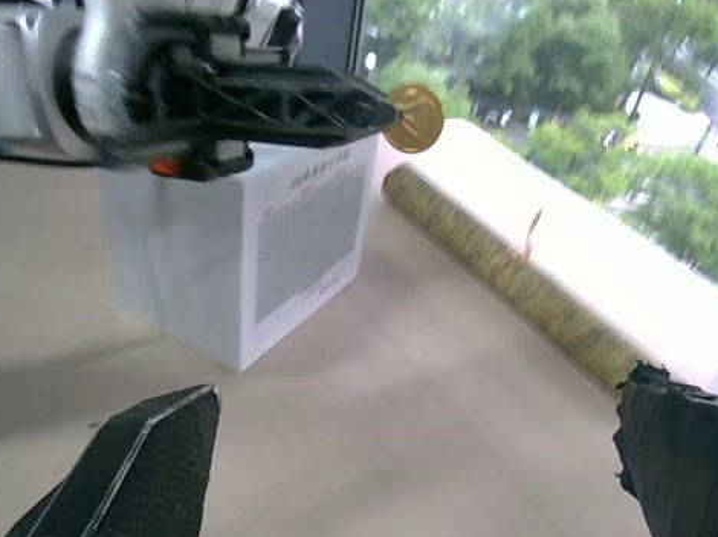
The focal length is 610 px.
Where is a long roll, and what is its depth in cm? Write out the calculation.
Position in the image: (521, 284)
Edges: (495, 291), (525, 255)
Span in the image = sqrt((525 - 495)**2 + (291 - 255)**2) = 47 px
Real span ~ 3.9 cm
Distance = focal length * real span / span in the image = 610 * 3.9 / 47 = 50.6 cm
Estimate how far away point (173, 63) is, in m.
0.216
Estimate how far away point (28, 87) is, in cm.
24.3
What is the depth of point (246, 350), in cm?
40.3
